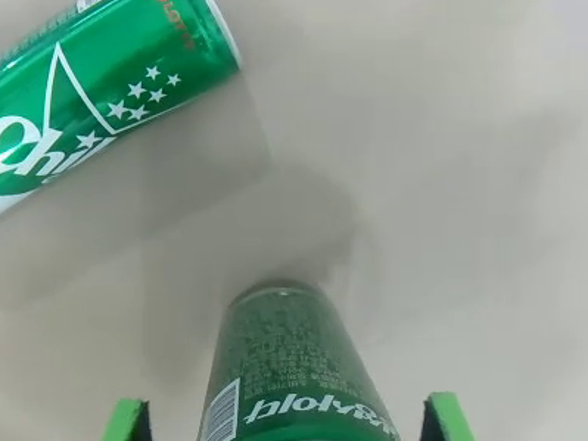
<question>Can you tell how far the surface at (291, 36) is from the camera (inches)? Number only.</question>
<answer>8.1</answer>
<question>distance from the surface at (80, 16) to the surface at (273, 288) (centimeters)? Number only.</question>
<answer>12.6</answer>
